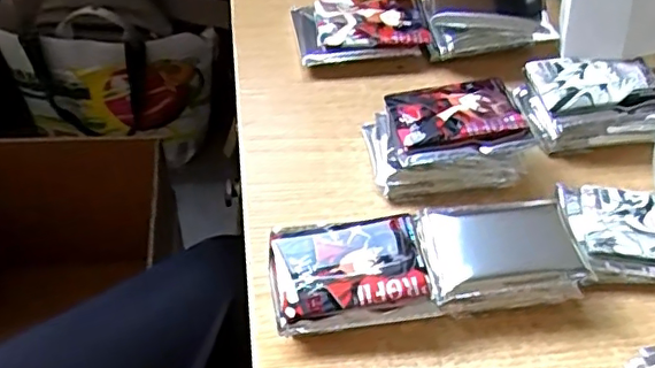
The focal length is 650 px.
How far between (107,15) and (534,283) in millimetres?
732

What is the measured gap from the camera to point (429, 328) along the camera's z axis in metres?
0.375

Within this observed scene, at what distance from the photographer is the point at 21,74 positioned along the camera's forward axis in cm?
95.4

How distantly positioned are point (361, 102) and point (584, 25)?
16.9 centimetres

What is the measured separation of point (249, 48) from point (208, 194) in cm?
71.4

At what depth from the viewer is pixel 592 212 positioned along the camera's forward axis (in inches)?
16.39

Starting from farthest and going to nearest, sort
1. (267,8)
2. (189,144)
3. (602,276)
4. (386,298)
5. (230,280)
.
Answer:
(189,144) → (230,280) → (267,8) → (602,276) → (386,298)

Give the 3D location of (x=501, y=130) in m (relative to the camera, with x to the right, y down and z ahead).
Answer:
(0.112, -0.034, 0.415)

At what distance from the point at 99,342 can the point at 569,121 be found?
397 millimetres

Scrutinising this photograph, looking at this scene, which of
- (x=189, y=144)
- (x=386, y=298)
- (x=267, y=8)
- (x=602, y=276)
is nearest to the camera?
(x=386, y=298)

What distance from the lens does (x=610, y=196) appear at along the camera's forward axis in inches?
16.57

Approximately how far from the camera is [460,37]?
1.563 ft

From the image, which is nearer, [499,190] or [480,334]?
[480,334]

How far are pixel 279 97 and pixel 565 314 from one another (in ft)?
0.767

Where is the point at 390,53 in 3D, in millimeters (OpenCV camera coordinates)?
(46, -96, 477)

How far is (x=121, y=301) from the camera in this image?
0.541m

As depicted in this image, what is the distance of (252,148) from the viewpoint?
430mm

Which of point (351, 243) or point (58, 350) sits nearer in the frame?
point (351, 243)

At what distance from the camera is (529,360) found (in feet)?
1.214

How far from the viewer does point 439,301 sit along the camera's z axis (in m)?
0.360

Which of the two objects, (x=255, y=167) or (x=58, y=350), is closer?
(x=255, y=167)

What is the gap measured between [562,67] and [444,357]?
0.231m

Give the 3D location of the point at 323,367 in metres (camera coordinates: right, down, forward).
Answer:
(-0.002, 0.101, 0.359)
